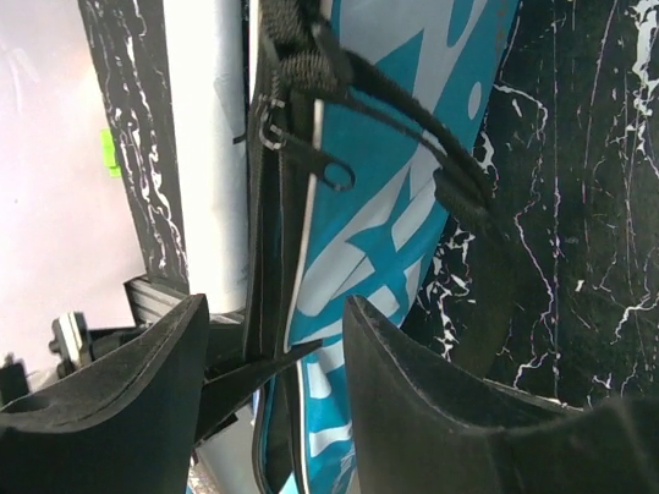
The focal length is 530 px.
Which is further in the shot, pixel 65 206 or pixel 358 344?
pixel 65 206

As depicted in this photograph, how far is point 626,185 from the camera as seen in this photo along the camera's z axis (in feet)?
0.980

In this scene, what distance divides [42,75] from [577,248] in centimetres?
68.6

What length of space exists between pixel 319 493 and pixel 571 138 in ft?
0.946

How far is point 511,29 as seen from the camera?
30.9 centimetres

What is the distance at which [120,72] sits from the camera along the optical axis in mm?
630

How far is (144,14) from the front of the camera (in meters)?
0.552

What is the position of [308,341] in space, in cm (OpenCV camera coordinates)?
(-1.1, 4.8, 27.0)

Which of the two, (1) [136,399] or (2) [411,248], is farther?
(2) [411,248]

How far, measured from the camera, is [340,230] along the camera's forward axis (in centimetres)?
19.9

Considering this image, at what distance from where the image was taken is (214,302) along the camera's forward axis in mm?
541

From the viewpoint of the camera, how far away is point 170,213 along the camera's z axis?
0.660 metres

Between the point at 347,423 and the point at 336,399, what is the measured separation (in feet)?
0.102

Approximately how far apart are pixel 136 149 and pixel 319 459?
1.565ft

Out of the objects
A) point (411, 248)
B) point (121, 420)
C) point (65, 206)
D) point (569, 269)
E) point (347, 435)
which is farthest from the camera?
point (65, 206)

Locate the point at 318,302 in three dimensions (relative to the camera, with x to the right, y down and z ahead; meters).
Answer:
(-0.006, 0.025, 0.236)

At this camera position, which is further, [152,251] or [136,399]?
[152,251]

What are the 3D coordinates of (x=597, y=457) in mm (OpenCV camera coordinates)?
(18, 14, 37)

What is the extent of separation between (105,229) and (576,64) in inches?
26.93

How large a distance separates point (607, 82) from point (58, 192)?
687 millimetres

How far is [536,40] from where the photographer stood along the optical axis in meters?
0.303

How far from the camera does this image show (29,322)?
718 millimetres

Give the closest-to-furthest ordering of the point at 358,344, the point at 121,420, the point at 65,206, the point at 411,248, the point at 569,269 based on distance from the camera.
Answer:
the point at 121,420
the point at 358,344
the point at 411,248
the point at 569,269
the point at 65,206
